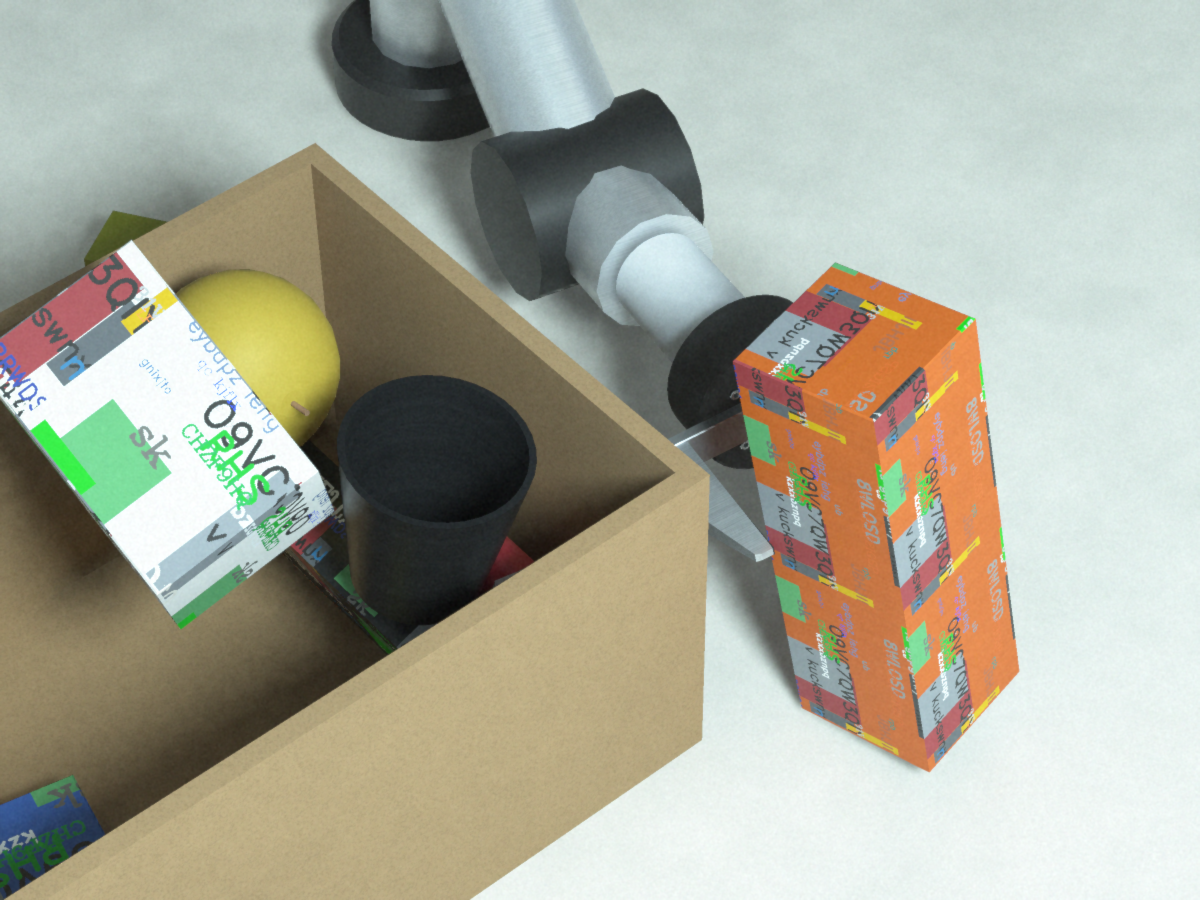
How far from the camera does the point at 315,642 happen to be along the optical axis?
4.571 feet

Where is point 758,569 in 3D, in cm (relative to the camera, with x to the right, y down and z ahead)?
(7.2, 5.4, 142.5)

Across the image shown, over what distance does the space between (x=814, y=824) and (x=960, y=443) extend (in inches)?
7.44

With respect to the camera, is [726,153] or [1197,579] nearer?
[1197,579]

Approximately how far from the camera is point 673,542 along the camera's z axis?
1245mm

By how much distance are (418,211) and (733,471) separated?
23.8 centimetres

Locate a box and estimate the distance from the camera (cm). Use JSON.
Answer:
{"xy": [158, 434], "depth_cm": 120.9}

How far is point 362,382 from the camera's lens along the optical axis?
56.43 inches

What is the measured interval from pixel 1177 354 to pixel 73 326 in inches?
22.38

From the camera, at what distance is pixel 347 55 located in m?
1.620

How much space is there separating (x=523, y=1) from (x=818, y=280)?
0.945 ft

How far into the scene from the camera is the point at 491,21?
146.7cm

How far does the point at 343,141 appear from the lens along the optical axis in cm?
162.7

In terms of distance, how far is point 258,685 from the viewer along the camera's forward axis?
1.377m

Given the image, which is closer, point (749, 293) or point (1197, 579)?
point (1197, 579)

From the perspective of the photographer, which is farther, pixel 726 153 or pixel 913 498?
pixel 726 153

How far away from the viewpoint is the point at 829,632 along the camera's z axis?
1308 mm

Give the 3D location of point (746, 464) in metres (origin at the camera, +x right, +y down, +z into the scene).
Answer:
(0.064, 0.006, 1.370)
